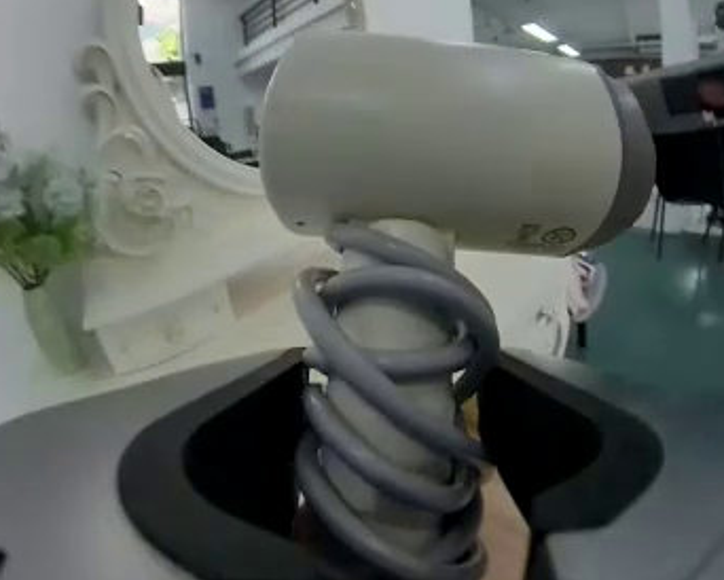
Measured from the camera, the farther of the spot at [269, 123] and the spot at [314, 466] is the spot at [314, 466].
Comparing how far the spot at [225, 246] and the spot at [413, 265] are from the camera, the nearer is the spot at [413, 265].
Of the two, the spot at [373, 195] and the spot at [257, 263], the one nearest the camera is the spot at [373, 195].
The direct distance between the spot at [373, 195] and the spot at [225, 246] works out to 47.4 centimeters.
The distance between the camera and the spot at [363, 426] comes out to 7.7 centimeters.
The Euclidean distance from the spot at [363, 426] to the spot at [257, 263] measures 40.3 centimeters.
